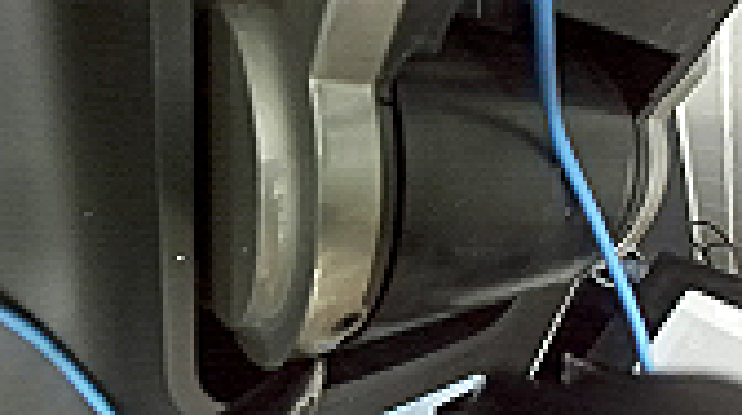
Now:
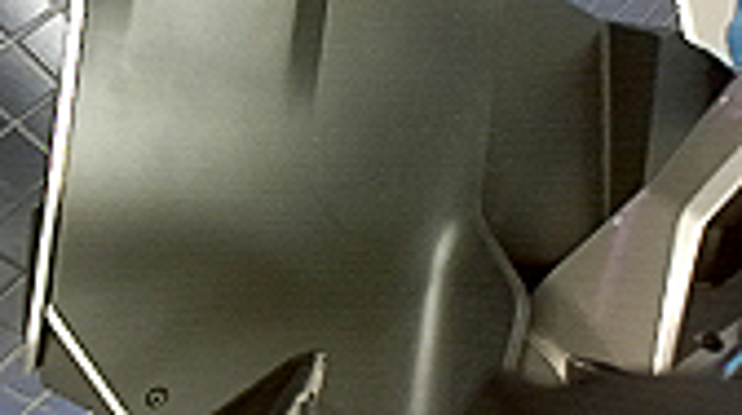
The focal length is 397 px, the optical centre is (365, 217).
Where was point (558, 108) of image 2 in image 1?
out of view
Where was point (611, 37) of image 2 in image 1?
out of view
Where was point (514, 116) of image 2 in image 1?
out of view
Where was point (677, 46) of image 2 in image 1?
out of view
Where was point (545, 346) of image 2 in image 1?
[238, 29]
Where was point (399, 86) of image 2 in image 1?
out of view
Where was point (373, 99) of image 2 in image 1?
out of view
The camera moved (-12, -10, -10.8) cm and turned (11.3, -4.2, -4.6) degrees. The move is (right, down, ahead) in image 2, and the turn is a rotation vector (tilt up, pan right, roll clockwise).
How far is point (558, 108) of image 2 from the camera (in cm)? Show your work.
In image 1: out of view, so can't triangulate
Estimated depth ≈ 34.6 cm
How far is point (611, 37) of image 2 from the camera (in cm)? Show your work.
In image 1: out of view, so can't triangulate
Estimated depth ≈ 37.5 cm
